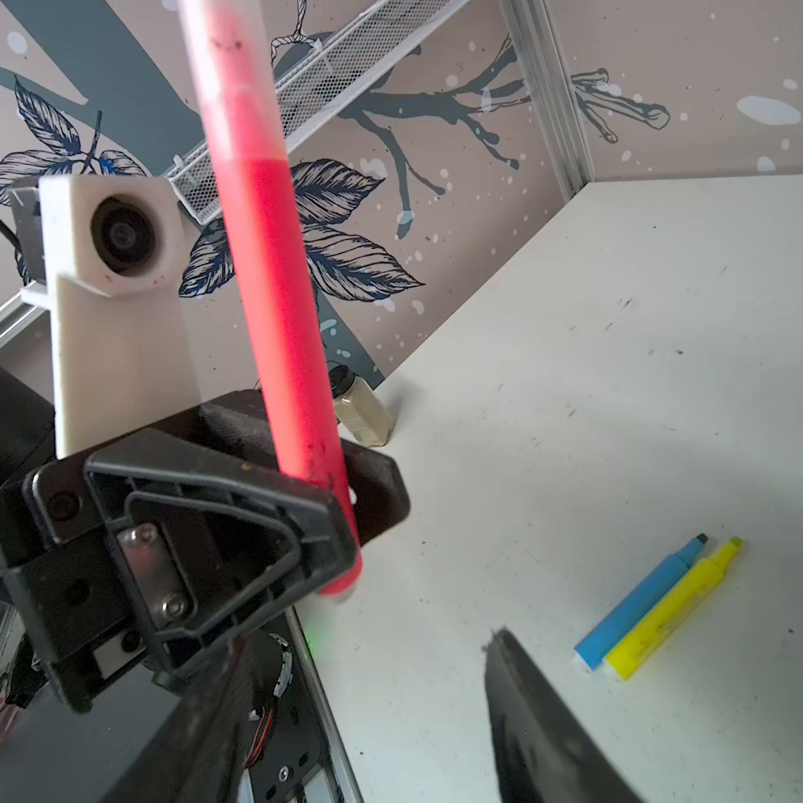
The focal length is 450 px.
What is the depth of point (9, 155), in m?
0.485
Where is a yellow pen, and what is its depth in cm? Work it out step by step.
Location: (662, 620)
Endpoints: (613, 670), (740, 538)
Size in the image = sqrt((740 - 613)^2 + (670 - 538)^2) = 183 px
Physical size ≈ 11.9 cm
Distance = focal length * physical size / size in the image = 450 * 11.9 / 183 = 29.3 cm
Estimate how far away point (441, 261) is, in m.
0.739
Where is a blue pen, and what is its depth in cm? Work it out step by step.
Location: (605, 637)
Endpoints: (583, 660), (706, 537)
Size in the image = sqrt((706 - 583)^2 + (660 - 537)^2) = 174 px
Physical size ≈ 11.7 cm
Distance = focal length * physical size / size in the image = 450 * 11.7 / 174 = 30.3 cm
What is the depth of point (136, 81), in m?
0.509
